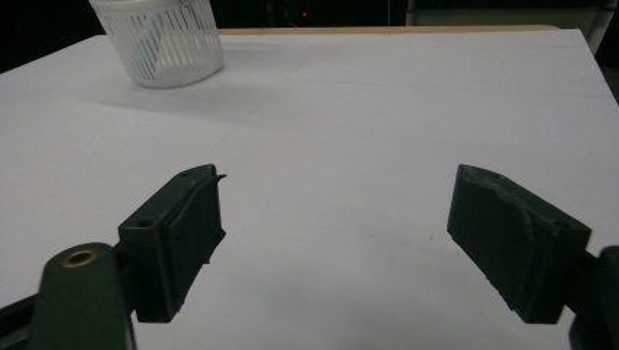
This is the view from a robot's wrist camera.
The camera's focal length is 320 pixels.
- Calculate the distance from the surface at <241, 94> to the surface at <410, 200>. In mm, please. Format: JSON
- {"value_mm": 218}
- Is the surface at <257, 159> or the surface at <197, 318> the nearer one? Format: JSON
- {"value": "surface at <197, 318>"}
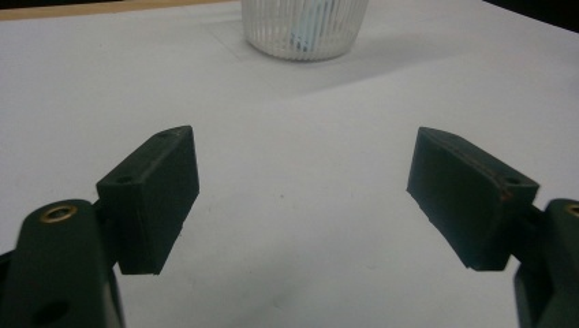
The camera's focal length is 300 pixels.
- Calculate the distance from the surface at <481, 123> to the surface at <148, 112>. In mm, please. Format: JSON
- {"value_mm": 276}
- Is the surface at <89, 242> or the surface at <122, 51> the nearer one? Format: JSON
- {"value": "surface at <89, 242>"}
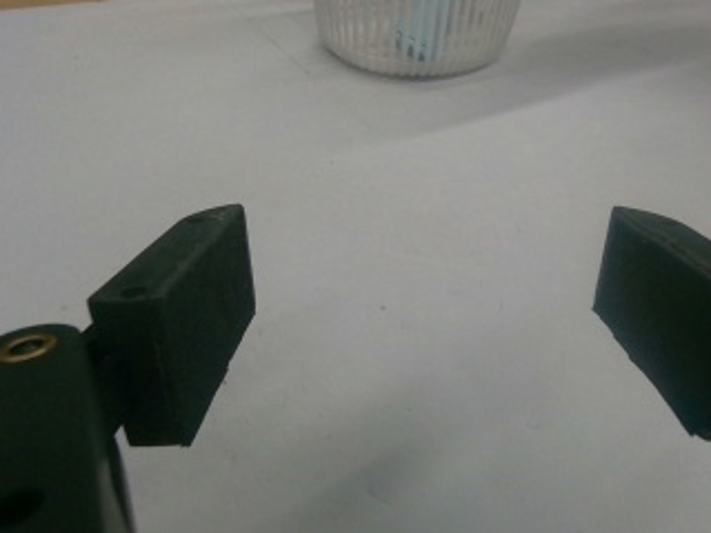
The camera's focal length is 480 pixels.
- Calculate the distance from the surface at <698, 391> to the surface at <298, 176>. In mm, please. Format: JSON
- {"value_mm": 179}
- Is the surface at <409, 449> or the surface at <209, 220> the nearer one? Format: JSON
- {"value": "surface at <209, 220>"}
